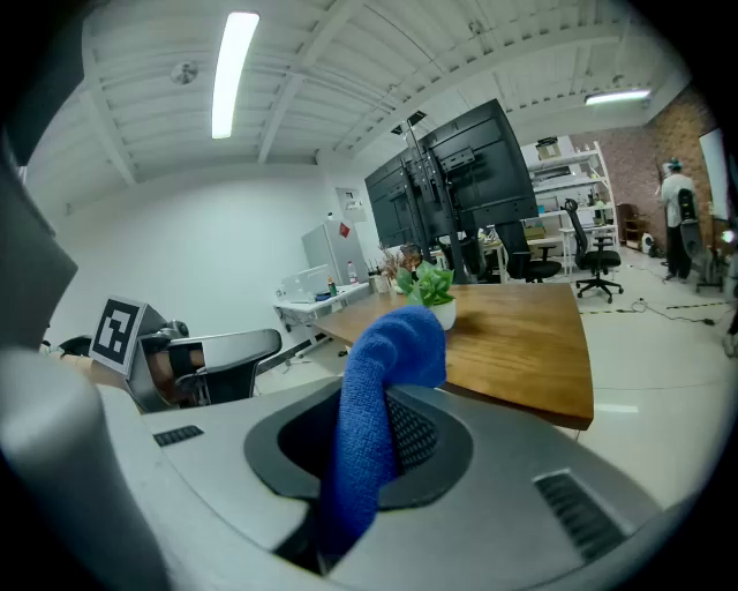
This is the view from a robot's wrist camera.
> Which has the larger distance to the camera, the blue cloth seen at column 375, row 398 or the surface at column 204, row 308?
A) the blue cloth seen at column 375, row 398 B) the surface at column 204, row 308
B
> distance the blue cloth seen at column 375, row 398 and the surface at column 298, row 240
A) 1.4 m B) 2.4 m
B
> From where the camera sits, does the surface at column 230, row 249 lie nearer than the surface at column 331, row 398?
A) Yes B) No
B
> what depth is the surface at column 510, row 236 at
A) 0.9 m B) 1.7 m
B
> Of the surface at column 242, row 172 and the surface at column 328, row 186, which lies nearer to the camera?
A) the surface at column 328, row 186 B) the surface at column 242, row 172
B
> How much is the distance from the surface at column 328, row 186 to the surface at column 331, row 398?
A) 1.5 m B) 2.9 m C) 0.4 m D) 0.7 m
B
